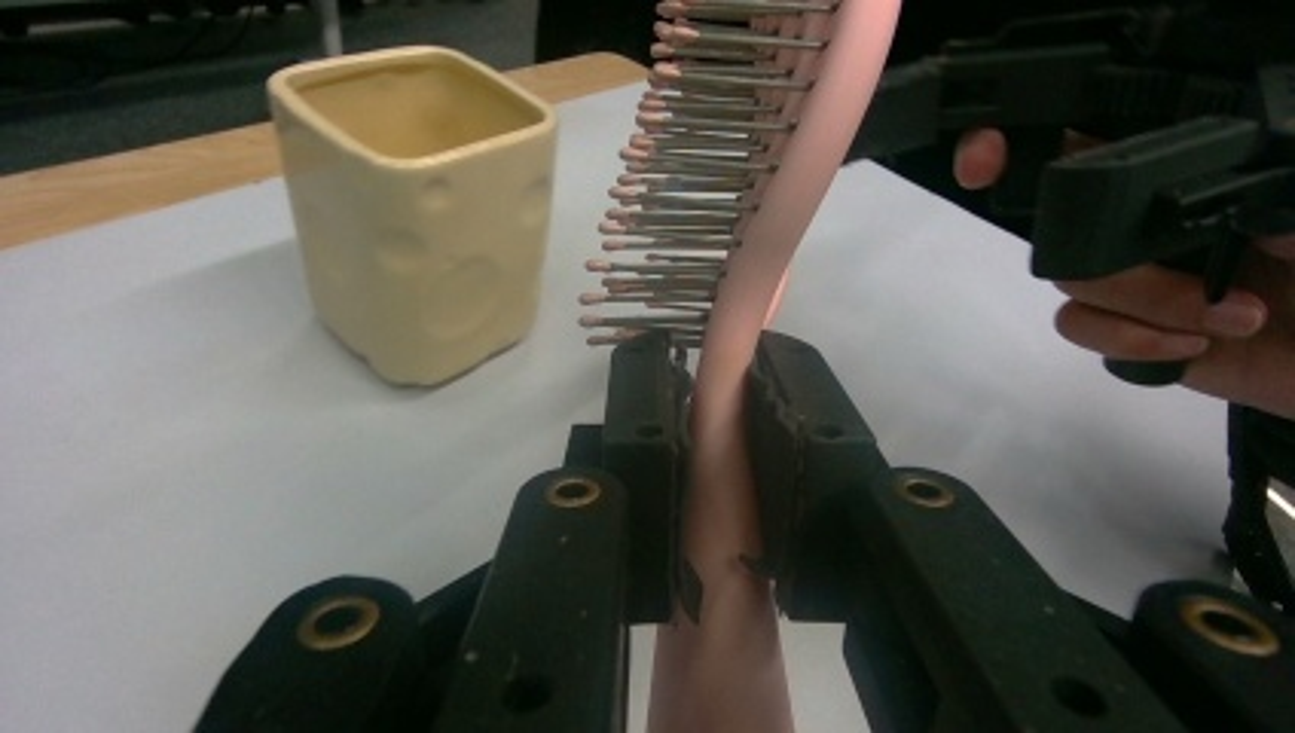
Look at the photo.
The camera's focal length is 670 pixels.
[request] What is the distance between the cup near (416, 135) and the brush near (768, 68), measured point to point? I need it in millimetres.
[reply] 242 mm.
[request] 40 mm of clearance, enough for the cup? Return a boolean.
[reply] False
